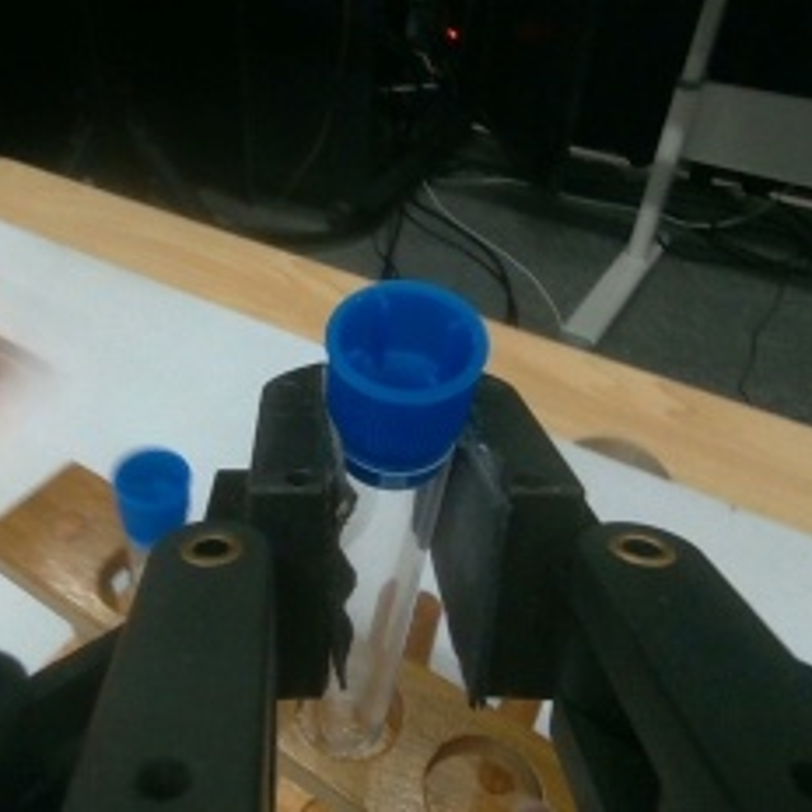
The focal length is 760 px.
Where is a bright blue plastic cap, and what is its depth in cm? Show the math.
Pixel: (407, 337)
Edges: (407, 281), (407, 484)
Size in the image = 484 - 281 = 203 px
True size ≈ 1.9 cm
Distance = focal length · true size / size in the image = 760 · 1.9 / 203 = 7.1 cm
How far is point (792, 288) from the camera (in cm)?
157.4
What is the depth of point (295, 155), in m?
1.563
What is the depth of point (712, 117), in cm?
143.9
